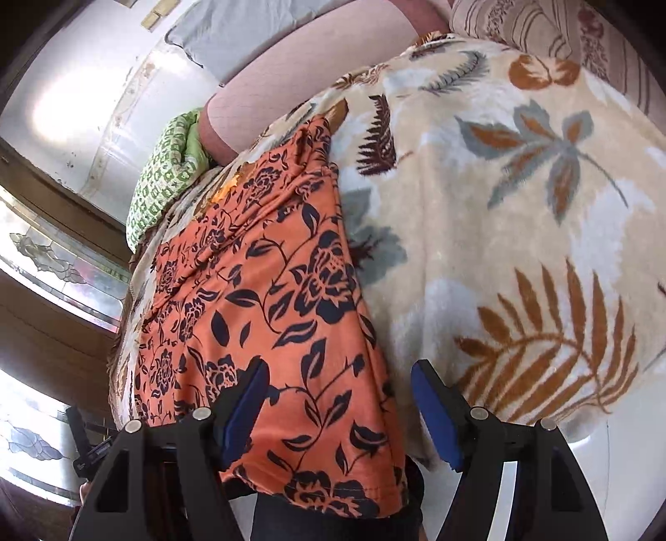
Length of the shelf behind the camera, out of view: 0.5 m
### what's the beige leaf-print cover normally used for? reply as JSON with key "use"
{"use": "covering a bed or keeping someone warm"}

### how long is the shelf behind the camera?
0.5 m

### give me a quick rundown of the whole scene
An orange cloth with a dark floral print lies over a beige, leaf-patterned cover, with two black gripper jaws with blue pads in the foreground. Pinkish and grey padded items and a green-and-white patterned cloth sit toward the back. Shiny white surfaces and brown trim show on the left.

### Camera distance of the green patterned cloth at column 166, row 175 in m?
0.60 metres.

### Depth difference? the point at column 266, row 96 vs. the blanket at column 520, row 217. In m, please.
0.39 metres.

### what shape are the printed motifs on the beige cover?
leaf-shaped

